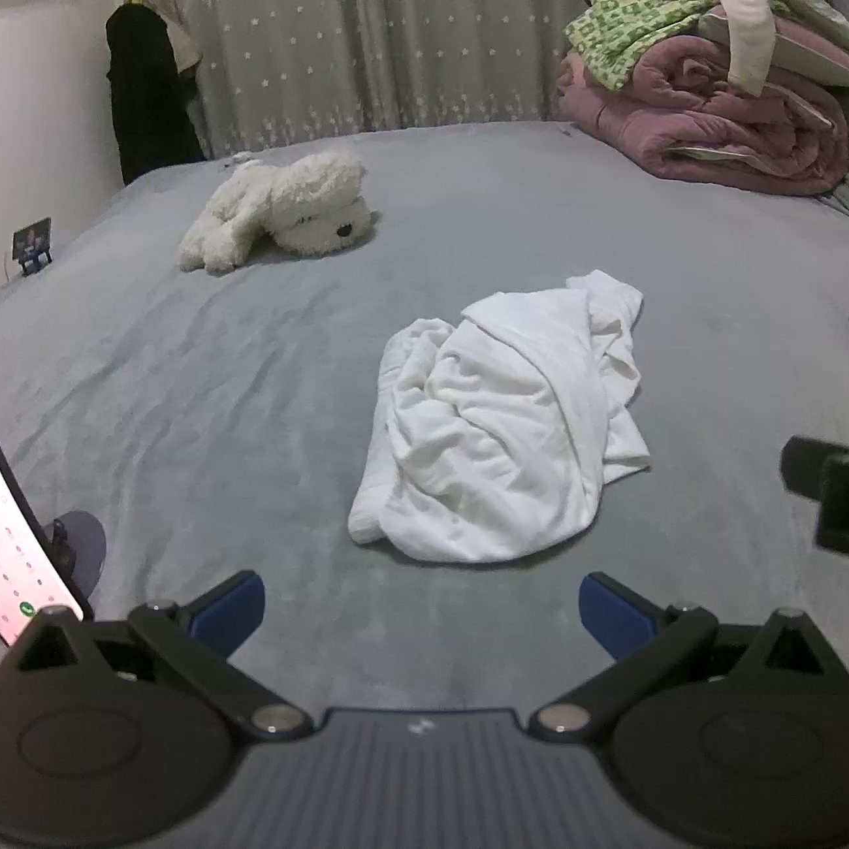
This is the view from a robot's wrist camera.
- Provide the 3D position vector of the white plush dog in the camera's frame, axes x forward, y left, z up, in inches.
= (18.7, 6.1, 11.0)
